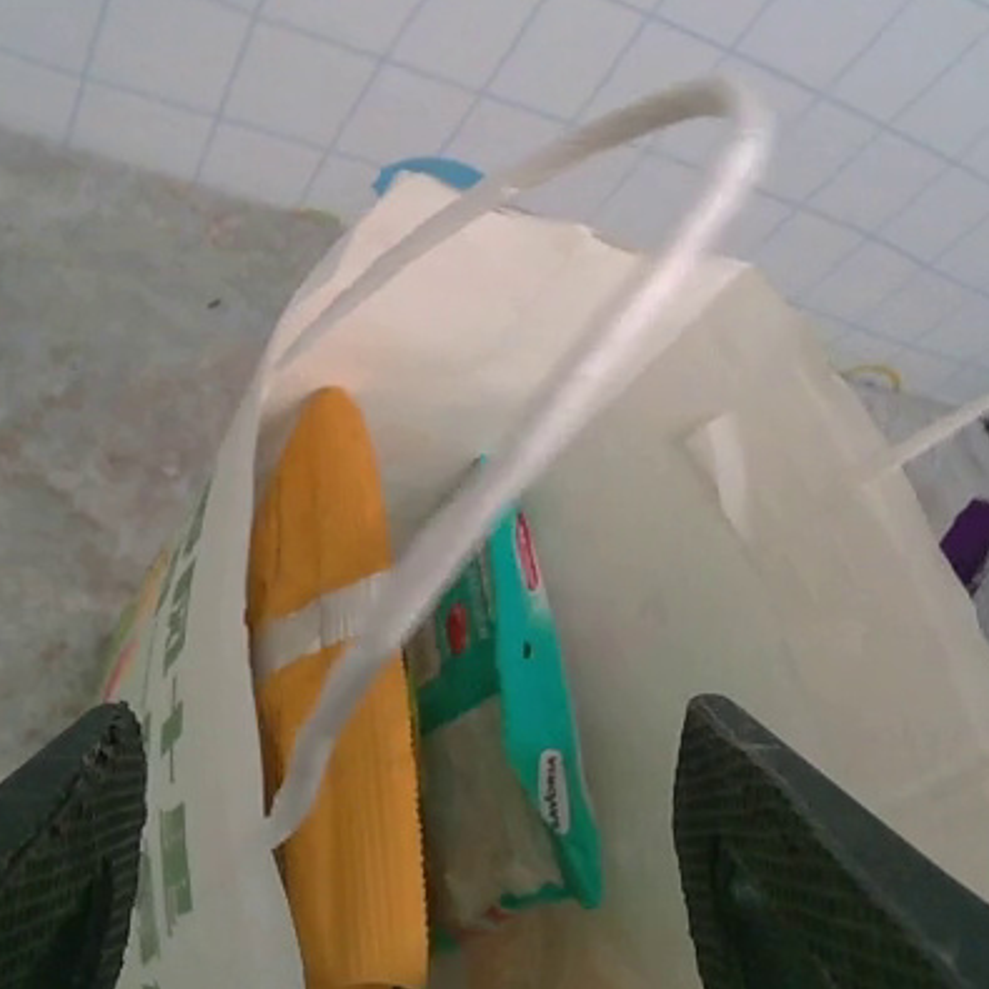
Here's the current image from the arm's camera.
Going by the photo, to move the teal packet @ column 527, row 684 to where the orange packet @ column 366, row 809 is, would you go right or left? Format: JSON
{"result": "left"}
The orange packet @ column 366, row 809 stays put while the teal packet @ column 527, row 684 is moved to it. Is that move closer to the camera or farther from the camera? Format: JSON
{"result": "closer"}
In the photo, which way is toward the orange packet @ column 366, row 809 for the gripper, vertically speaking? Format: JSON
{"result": "down"}
